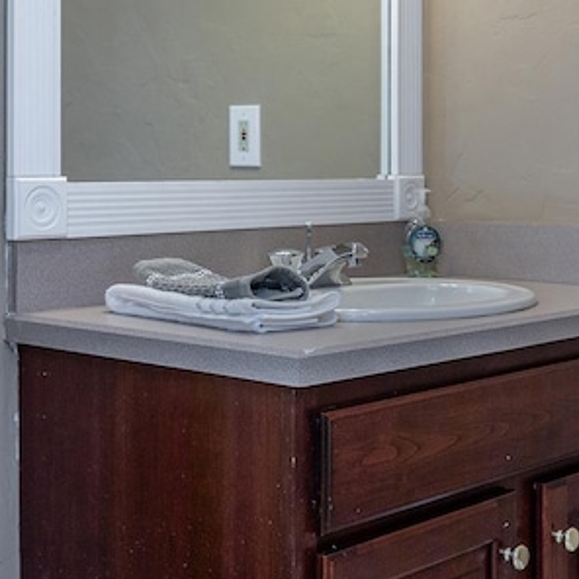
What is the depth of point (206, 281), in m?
1.636
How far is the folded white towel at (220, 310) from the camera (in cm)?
153.9
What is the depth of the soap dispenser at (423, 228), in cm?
225.4
